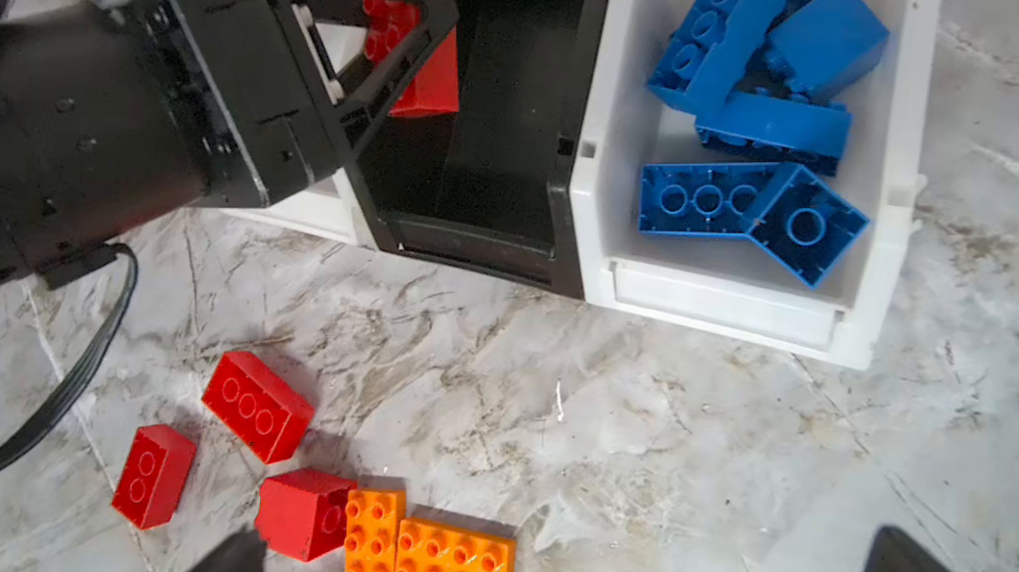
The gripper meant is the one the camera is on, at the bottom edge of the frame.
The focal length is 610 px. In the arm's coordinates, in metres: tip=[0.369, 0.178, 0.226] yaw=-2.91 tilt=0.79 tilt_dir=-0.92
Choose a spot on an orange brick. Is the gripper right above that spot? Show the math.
Orange brick: at (454, 567)
Going straight down, the gripper lands at: (731, 436)
Gap right in the picture ≈ -0.138 m
Gap up in the picture ≈ -0.062 m
Picture right, in the arm's axes = (cos(yaw), sin(yaw)) = (cos(-2.91), sin(-2.91)) = (-0.973, -0.230)
Picture up, in the arm's axes = (-sin(yaw), cos(yaw)) = (0.230, -0.973)
Move = gap right × picture right + gap up × picture up = -0.138 × (-0.973, -0.230) + (-0.062) × (0.230, -0.973) = (0.120, 0.092) m
Target = tip + move = (0.369, 0.178) + (0.120, 0.092) = (0.489, 0.270) m
Length of the move = √(0.120² + 0.092²) = 0.151 m
Lined up (within 0.02 m)? 0.151 ≥ 0.02, so no
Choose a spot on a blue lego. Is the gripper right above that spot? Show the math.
Blue lego: at (824, 48)
Going straight down, the gripper lands at: (731, 436)
Gap right in the picture ≈ 0.054 m
Gap up in the picture ≈ 0.153 m
Picture right, in the arm's axes = (cos(yaw), sin(yaw)) = (cos(-2.91), sin(-2.91)) = (-0.973, -0.230)
Picture up, in the arm's axes = (-sin(yaw), cos(yaw)) = (0.230, -0.973)
Move = gap right × picture right + gap up × picture up = 0.054 × (-0.973, -0.230) + 0.153 × (0.230, -0.973) = (-0.017, -0.161) m
Target = tip + move = (0.369, 0.178) + (-0.017, -0.161) = (0.352, 0.017) m
Length of the move = √((-0.017)² + (-0.161)²) = 0.162 m
Lined up (within 0.02 m)? 0.162 ≥ 0.02, so no
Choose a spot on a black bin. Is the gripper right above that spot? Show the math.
Black bin: at (461, 181)
Going straight down, the gripper lands at: (731, 436)
Gap right in the picture ≈ -0.141 m
Gap up in the picture ≈ 0.128 m
Picture right, in the arm's axes = (cos(yaw), sin(yaw)) = (cos(-2.91), sin(-2.91)) = (-0.973, -0.230)
Picture up, in the arm's axes = (-sin(yaw), cos(yaw)) = (0.230, -0.973)
Move = gap right × picture right + gap up × picture up = -0.141 × (-0.973, -0.230) + 0.128 × (0.230, -0.973) = (0.167, -0.092) m
Target = tip + move = (0.369, 0.178) + (0.167, -0.092) = (0.536, 0.086) m
Length of the move = √(0.167² + (-0.092)²) = 0.191 m
Lined up (within 0.02 m)? 0.191 ≥ 0.02, so no
